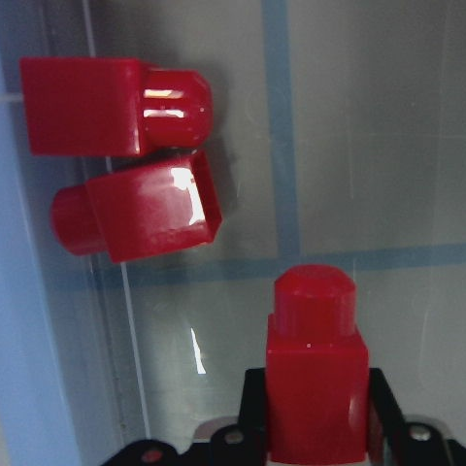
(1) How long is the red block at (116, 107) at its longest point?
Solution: around 60 mm
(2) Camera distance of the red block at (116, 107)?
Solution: around 145 mm
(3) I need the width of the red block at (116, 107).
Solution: around 30 mm
